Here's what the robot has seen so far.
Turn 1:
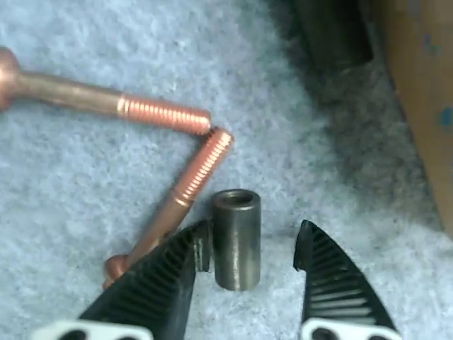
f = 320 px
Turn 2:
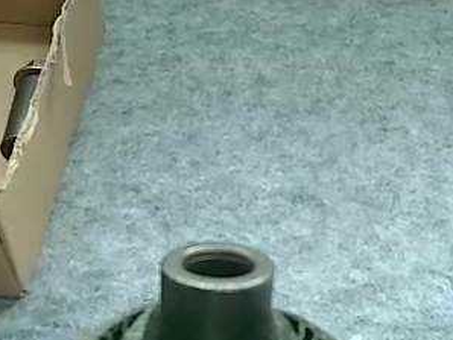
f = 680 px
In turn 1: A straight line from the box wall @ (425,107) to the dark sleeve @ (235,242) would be 0.07 metres long.
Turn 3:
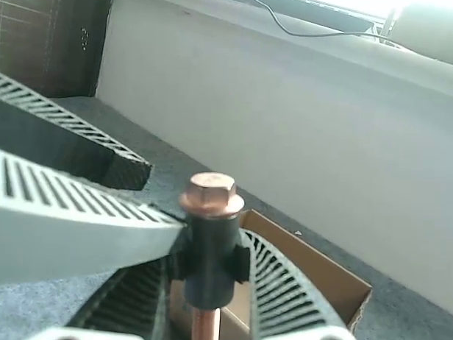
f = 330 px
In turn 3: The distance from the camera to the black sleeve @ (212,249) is 0.10 metres.
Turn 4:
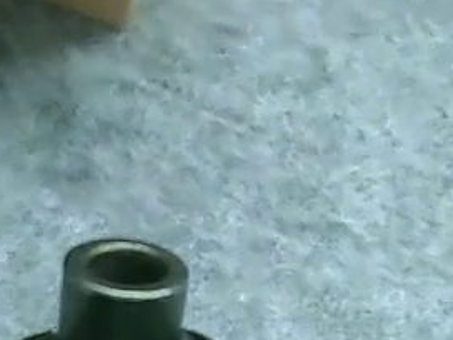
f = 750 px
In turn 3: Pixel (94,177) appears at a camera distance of 0.12 metres.
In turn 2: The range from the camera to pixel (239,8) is 0.34 metres.
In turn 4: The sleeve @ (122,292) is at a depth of 0.10 metres.
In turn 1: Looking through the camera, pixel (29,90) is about 0.10 metres away.
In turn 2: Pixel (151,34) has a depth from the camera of 0.33 metres.
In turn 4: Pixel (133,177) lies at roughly 0.18 metres from the camera.
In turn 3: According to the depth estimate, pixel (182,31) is 0.59 metres from the camera.
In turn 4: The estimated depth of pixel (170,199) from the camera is 0.18 metres.
